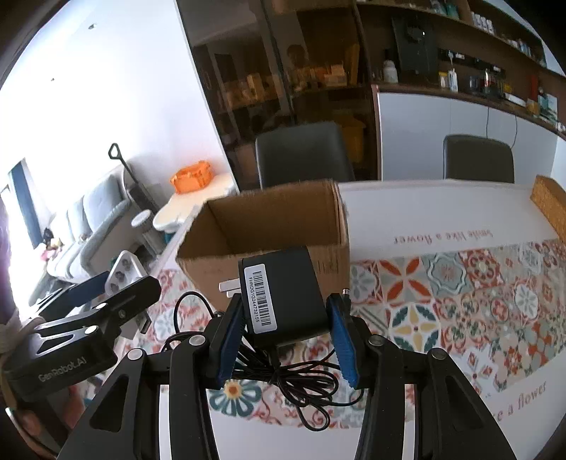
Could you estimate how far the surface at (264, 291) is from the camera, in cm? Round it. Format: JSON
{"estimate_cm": 11}
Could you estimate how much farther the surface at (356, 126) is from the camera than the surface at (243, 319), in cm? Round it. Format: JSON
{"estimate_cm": 92}
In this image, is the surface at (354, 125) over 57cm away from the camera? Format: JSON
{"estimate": true}
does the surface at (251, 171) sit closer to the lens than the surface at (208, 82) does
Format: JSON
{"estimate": false}
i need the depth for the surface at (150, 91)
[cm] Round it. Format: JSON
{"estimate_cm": 113}
